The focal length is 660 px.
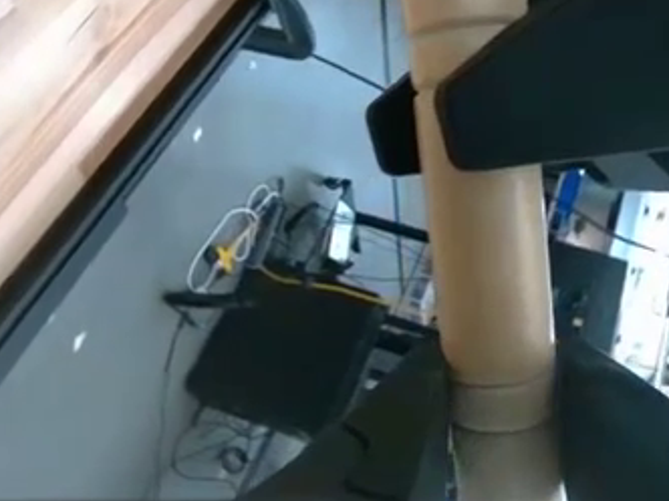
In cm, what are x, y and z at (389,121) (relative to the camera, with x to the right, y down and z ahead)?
(0.9, -2.0, 10.1)

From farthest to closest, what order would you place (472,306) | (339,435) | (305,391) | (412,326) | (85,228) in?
(412,326)
(305,391)
(85,228)
(472,306)
(339,435)

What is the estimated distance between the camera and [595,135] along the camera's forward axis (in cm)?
8.2

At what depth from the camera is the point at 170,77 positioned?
1.865 ft

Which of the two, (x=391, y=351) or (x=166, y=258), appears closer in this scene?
(x=166, y=258)

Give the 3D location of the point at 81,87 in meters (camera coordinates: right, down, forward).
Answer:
(-0.172, -0.113, 0.484)

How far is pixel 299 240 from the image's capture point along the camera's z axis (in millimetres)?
3033

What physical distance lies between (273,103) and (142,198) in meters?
0.770

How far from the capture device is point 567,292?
2.753m

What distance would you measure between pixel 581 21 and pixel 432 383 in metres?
0.050

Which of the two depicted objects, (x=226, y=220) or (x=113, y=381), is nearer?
(x=113, y=381)

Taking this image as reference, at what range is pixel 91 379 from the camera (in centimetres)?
204.9

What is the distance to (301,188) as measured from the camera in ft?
10.084

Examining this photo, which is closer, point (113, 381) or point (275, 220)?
point (113, 381)

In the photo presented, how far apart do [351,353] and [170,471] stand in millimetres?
873

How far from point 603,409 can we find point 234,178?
2.472 m

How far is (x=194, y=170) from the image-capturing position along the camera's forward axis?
2.235 m

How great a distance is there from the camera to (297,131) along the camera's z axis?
2.871 m

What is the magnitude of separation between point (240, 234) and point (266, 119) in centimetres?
45.6

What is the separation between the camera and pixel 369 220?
3.436 m

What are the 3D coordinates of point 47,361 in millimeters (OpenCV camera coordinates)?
(-748, 295, 1859)

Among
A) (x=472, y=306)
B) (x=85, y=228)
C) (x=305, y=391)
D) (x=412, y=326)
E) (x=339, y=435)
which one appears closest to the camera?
(x=339, y=435)

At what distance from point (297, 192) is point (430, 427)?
2.986 m
